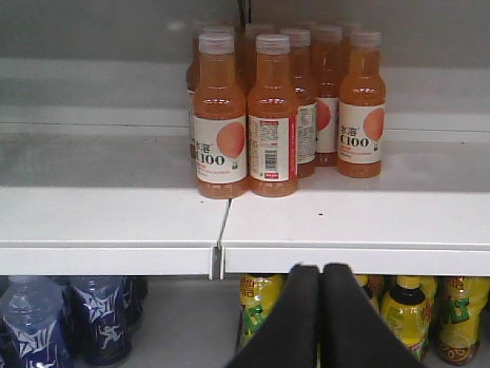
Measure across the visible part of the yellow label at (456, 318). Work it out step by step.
Physical size: about 5.8 cm
Edge pixels: (439, 317), (479, 321)
Size in pixels = sqrt((479 - 439)^2 + (321 - 317)^2) = 40 px
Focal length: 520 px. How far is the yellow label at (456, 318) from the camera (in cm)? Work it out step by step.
Depth = focal length * physical size / size in pixels = 520 * 5.8 / 40 = 75.4 cm
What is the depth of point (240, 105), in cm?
62.2
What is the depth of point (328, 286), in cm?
10.3
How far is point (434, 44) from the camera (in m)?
0.826
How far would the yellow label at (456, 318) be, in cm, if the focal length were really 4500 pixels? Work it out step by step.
Depth = focal length * physical size / size in pixels = 4500 * 5.8 / 40 = 652.5 cm
